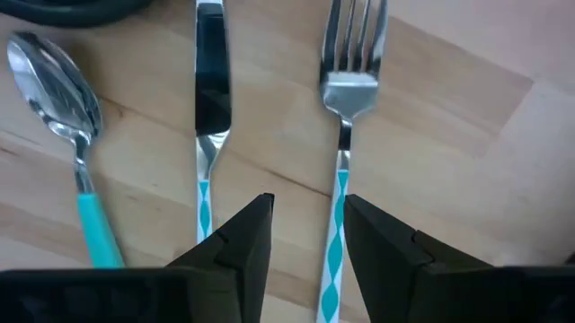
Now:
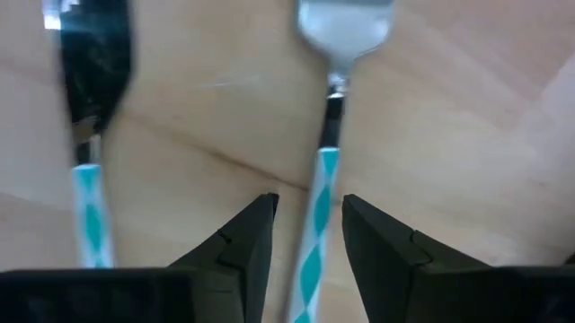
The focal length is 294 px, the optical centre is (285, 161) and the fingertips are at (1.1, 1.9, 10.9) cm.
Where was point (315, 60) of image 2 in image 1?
[332, 118]
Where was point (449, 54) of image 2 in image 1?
[426, 108]
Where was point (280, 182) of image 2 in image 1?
[314, 191]
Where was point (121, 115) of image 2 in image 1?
[224, 151]
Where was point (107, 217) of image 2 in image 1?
[211, 211]
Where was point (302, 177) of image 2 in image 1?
[327, 188]
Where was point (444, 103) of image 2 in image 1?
[427, 140]
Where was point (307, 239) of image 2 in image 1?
[331, 231]
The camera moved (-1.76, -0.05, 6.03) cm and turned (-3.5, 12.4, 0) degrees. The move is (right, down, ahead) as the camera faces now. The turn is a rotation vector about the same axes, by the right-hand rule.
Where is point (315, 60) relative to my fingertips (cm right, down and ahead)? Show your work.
In image 1: (332, 118)
Lens distortion: small
Without the rotation = (332, 118) rotated by (3.5, -12.4, 0) degrees = (268, 100)
Parallax in x = 268 − 315 = -47 px
Pixels from centre = 268 − 285 = -17 px
Depth = (focal length × move right − pixels from centre × move ahead) ÷ parallax = (294 × (-1.76) − (-17) × 6.03) ÷ (-47) = (-517.44 − (-102.51)) ÷ (-47) = -414.93 ÷ (-47) = 8.8 cm
Right of the camera = (x − centre x) × depth ÷ focal length = (315 − 285) × 8.8 ÷ 294 = 0.9 cm
Down from the camera = (y − centre y) × depth ÷ focal length = (60 − 161) × 8.8 ÷ 294 = -3.0 cm
Offset = (right, down, depth) − fingertips = (0.9, -3.0, 8.8) − (1.1, 1.9, 10.9) = (-0.2, -4.9, -2.1) cm
Between the fingers? no
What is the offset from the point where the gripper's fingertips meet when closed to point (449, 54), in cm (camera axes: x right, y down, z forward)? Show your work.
In image 1: (426, 108)
Lens distortion: small
Without the rotation = (426, 108) rotated by (3.5, -12.4, 0) degrees = (355, 94)
Parallax in x = 355 − 449 = -94 px
Pixels from centre = 355 − 285 = 70 px
Depth = (focal length × move right − pixels from centre × move ahead) ÷ parallax = (294 × (-1.76) − 70 × 6.03) ÷ (-94) = (-517.44 − 422.1) ÷ (-94) = -939.54 ÷ (-94) = 10.0 cm
Right of the camera = (x − centre x) × depth ÷ focal length = (449 − 285) × 10.0 ÷ 294 = 5.6 cm
Down from the camera = (y − centre y) × depth ÷ focal length = (54 − 161) × 10.0 ÷ 294 = -3.6 cm
Offset = (right, down, depth) − fingertips = (5.6, -3.6, 10.0) − (1.1, 1.9, 10.9) = (4.5, -5.5, -0.9) cm
Between the fingers? no
